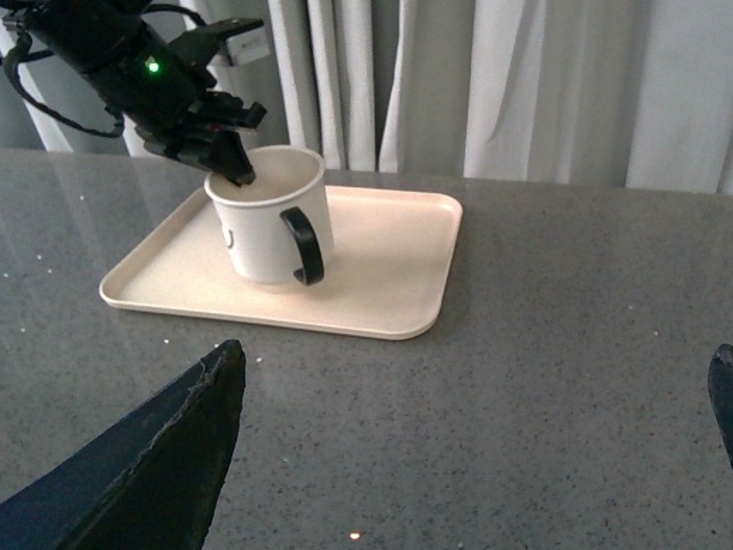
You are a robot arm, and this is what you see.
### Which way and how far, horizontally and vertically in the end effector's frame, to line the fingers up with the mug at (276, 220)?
Left: 12.7 centimetres; down: 13.5 centimetres

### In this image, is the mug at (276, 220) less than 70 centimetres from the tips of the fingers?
Yes

